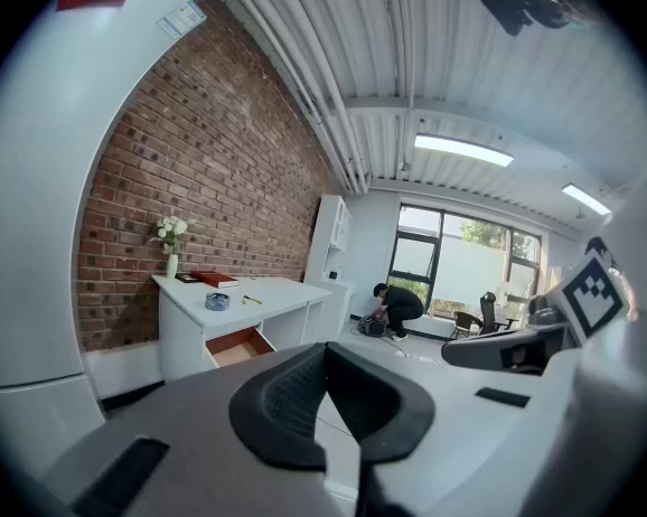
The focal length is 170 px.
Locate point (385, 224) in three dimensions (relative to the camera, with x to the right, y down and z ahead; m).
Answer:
(1.227, -0.685, 3.197)

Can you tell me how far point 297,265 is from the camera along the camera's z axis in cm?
211.3

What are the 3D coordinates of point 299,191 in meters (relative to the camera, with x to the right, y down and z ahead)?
(-0.273, -0.757, 1.838)

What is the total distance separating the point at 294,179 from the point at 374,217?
2050mm

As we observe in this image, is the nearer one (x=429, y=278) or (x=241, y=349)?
(x=241, y=349)

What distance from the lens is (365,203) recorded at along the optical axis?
3342 millimetres

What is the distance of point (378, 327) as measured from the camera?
232.6 cm

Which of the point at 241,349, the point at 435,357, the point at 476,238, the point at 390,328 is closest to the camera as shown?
the point at 241,349

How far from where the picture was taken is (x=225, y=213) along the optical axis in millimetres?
1038

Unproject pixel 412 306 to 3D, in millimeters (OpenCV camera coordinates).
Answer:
(1410, 748, 2419)

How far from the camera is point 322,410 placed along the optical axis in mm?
822

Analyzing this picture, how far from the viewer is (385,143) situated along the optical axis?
7.284 ft

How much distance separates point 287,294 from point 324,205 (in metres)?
1.556

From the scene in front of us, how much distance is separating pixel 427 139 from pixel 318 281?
2.144 m

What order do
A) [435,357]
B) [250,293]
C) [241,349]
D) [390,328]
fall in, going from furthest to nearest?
1. [390,328]
2. [435,357]
3. [250,293]
4. [241,349]

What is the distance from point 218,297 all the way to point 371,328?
7.441 feet

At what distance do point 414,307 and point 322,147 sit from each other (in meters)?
2.753

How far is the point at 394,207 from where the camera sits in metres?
3.188

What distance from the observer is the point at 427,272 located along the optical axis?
3.169 meters

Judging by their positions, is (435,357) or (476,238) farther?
(476,238)

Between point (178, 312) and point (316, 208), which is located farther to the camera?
point (316, 208)

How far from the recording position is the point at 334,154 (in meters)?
2.205

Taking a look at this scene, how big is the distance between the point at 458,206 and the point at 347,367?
401.2cm
